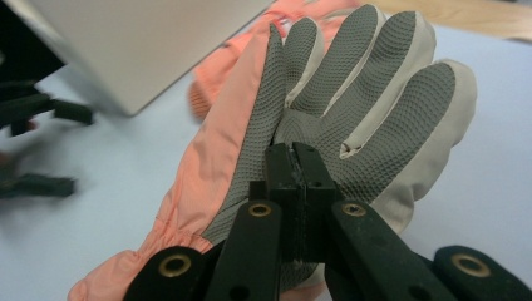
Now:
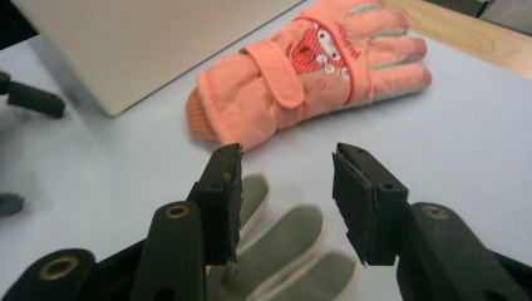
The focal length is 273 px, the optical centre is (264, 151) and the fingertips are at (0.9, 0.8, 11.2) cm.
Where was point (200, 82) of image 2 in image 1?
[196, 74]
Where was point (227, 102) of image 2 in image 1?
[218, 83]
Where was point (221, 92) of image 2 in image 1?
[212, 76]
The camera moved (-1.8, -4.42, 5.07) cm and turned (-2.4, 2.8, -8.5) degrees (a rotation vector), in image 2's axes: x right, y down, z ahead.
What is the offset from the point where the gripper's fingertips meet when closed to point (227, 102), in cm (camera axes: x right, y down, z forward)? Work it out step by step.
Same point in image 1: (218, 83)
Lens distortion: small
Corrected for the turn = (218, 83) rotated by (2.4, -2.8, 8.5) degrees = (215, 63)
Shift in y = 63 - 102 = -39 px
Pixels from centre = 63 - 151 = -88 px
Depth = (focal length × move down - pixels from centre × move ahead) / shift = (273 × (-4.42) - (-88) × 5.07) / (-39) = (-1206.66 - (-446.16)) / (-39) = -760.5 / (-39) = 19.5 cm
Right of the camera = (x - centre x) × depth / focal length = (227 - 264) × 19.5 / 273 = -2.6 cm
Down from the camera = (y - centre y) × depth / focal length = (102 - 151) × 19.5 / 273 = -3.5 cm
Offset = (right, down, depth) - fingertips = (-2.6, -3.5, 19.5) - (0.9, 0.8, 11.2) = (-3.5, -4.3, 8.3) cm
Would closing now pinch that exact spot? no
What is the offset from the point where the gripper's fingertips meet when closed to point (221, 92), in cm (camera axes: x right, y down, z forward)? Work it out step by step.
Same point in image 1: (212, 76)
Lens distortion: small
Corrected for the turn = (212, 76) rotated by (2.4, -2.8, 8.5) degrees = (210, 55)
Shift in y = 55 - 92 = -37 px
Pixels from centre = 55 - 151 = -96 px
Depth = (focal length × move down - pixels from centre × move ahead) / shift = (273 × (-4.42) - (-96) × 5.07) / (-37) = (-1206.66 - (-486.72)) / (-37) = -719.94 / (-37) = 19.5 cm
Right of the camera = (x - centre x) × depth / focal length = (221 - 264) × 19.5 / 273 = -3.1 cm
Down from the camera = (y - centre y) × depth / focal length = (92 - 151) × 19.5 / 273 = -4.2 cm
Offset = (right, down, depth) - fingertips = (-3.1, -4.2, 19.5) - (0.9, 0.8, 11.2) = (-4.0, -5.0, 8.3) cm
Would closing now pinch that exact spot? no
